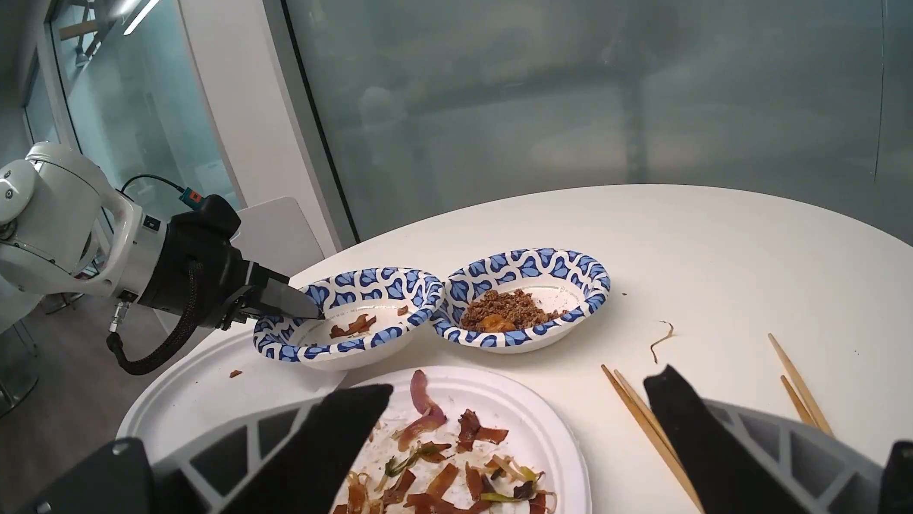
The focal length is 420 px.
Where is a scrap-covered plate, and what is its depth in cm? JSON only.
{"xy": [496, 400], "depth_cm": 30.9}
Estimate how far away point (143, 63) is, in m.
1.73
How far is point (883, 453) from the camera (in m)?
0.22
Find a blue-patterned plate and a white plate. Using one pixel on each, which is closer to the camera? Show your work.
Blue-patterned plate: at (377, 293), depth ≈ 47.1 cm
White plate: at (193, 397), depth ≈ 40.6 cm
Compare the depths: 40.6 < 47.1
Closer: white plate
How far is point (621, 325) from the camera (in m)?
0.40
